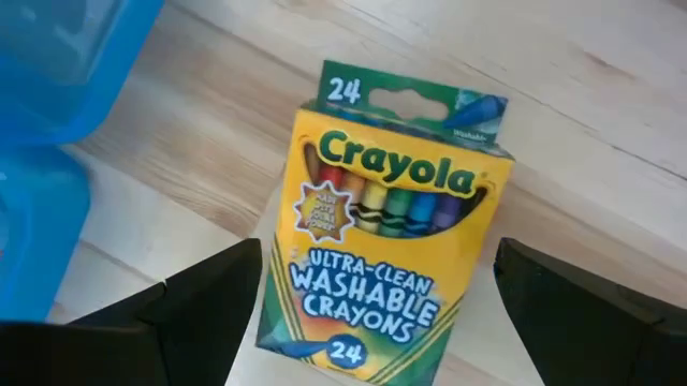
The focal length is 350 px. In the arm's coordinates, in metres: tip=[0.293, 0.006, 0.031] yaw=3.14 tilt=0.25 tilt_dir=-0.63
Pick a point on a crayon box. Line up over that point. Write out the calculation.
Crayon box: pixel (380, 247)
Going straight down, the gripper lands at: (384, 242)
Offset right in the picture ≈ -0.001 m
Offset up in the picture ≈ -0.002 m
Picture right, in the arm's axes = (cos(yaw), sin(yaw)) = (cos(3.14), sin(3.14)) = (-1.000, 0.002)
Picture up, in the arm's axes = (-sin(yaw), cos(yaw)) = (-0.002, -1.000)
Move = offset right · picture right + offset up · picture up = -0.001 · (-1.000, 0.002) + (-0.002) · (-0.002, -1.000) = (0.001, 0.002) m
New position = tip + move = (0.293, 0.006) + (0.001, 0.002) = (0.294, 0.008) m
Length of the move = √(0.001² + 0.002²) = 0.002 m
Lined up to begin with (within 0.02 m)? 0.002 < 0.02, so yes
